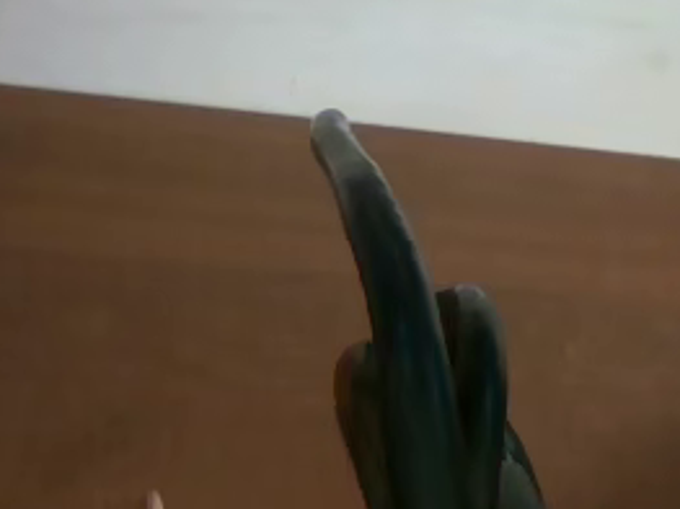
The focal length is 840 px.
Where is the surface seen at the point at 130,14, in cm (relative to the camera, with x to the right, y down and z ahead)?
(-14.4, -16.9, 61.1)

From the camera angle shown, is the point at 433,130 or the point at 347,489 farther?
the point at 433,130

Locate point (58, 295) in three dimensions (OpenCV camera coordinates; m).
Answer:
(-0.170, 0.025, 0.555)

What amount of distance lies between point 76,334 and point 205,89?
0.718 feet

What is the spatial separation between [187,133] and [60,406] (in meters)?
0.232

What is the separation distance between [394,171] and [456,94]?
77mm

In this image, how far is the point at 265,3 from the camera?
59.2 cm

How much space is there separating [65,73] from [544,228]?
1.228ft

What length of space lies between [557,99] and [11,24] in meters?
0.400

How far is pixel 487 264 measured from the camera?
0.588 m

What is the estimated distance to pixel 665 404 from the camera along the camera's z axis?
20.56 inches

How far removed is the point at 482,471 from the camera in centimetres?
8.2

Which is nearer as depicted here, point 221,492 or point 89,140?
point 221,492

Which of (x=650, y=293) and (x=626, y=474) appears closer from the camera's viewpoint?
(x=626, y=474)

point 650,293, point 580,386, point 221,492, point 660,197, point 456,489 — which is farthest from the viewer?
point 660,197

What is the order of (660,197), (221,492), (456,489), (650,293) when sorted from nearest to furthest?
(456,489)
(221,492)
(650,293)
(660,197)

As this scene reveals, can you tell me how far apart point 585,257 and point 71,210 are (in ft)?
1.174

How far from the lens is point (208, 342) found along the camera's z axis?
53.9 cm

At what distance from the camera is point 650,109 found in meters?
0.632

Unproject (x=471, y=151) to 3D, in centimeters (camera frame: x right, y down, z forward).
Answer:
(10.6, -8.2, 65.7)

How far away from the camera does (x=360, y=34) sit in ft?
1.984

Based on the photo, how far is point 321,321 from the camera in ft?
1.811

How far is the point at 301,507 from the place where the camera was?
475 millimetres
